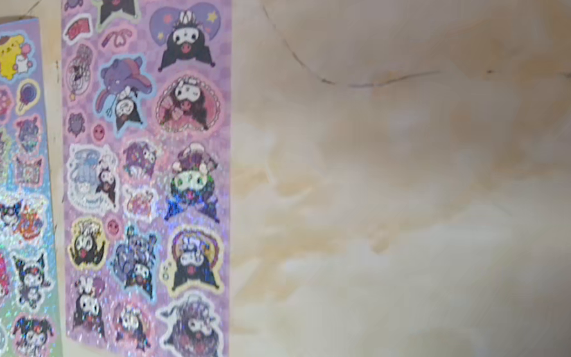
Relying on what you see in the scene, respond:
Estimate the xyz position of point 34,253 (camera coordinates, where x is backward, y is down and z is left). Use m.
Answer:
(-0.198, 0.036, 0.129)

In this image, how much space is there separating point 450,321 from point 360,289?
1.10 inches

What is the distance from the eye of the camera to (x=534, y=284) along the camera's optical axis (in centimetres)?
16.1

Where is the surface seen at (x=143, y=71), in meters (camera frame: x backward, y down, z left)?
(-0.183, -0.044, 0.062)

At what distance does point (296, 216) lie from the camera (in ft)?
0.567

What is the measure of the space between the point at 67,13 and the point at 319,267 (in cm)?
15.8

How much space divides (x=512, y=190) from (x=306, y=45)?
0.078 m

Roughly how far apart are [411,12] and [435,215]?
2.47 inches

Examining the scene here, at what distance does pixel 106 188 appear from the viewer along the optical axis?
18.8cm

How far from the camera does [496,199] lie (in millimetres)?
162

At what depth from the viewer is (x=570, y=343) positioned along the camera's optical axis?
0.159 m

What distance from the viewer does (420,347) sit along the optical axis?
6.52 inches

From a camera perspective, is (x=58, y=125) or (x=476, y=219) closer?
(x=476, y=219)

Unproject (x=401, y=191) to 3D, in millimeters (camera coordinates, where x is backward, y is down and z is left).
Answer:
(-166, 5, -36)

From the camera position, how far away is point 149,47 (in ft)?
0.598

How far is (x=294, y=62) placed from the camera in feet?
0.565

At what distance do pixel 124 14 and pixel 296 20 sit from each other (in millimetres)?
75

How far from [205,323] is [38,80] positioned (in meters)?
0.139

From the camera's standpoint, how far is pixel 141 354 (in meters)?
0.186

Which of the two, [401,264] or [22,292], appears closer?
[401,264]
